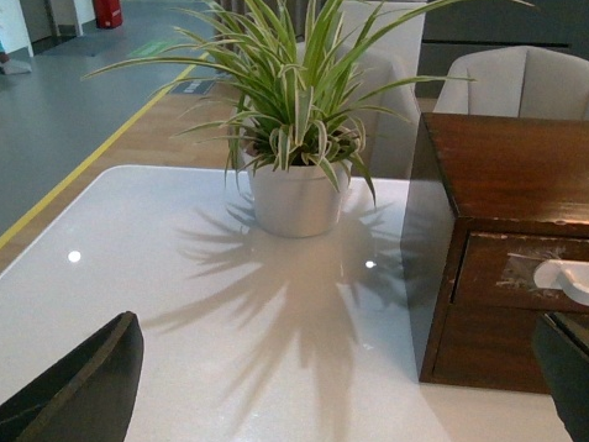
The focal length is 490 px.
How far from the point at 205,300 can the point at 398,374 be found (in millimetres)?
257

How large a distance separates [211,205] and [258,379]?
388mm

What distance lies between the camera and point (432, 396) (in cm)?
50.6

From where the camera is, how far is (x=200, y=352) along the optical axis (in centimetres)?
55.5

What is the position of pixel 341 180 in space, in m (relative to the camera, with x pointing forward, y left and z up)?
(0.697, -0.066, 0.056)

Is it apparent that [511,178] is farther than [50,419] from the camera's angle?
Yes

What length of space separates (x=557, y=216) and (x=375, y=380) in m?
0.25

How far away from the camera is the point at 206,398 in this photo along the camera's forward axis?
50.1 centimetres

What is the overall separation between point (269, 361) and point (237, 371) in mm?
37

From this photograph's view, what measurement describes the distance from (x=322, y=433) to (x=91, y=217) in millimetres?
535

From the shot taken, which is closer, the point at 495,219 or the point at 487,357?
the point at 495,219

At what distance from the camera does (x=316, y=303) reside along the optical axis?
0.63m

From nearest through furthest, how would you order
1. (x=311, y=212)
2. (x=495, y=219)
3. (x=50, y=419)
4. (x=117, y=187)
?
(x=50, y=419) → (x=495, y=219) → (x=311, y=212) → (x=117, y=187)

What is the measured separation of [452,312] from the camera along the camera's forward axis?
0.46 metres

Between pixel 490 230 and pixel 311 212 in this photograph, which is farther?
pixel 311 212

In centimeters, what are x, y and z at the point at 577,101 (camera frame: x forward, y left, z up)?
(114.3, -65.4, 27.5)

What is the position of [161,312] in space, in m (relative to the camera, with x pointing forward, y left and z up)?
(0.611, 0.166, -0.115)

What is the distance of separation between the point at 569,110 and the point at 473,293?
0.92 m

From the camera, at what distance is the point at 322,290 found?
655 millimetres

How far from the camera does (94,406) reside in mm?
80

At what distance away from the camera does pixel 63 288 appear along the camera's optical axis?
2.127 feet

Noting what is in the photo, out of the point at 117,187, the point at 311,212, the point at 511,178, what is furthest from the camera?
the point at 117,187

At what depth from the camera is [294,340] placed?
0.57m
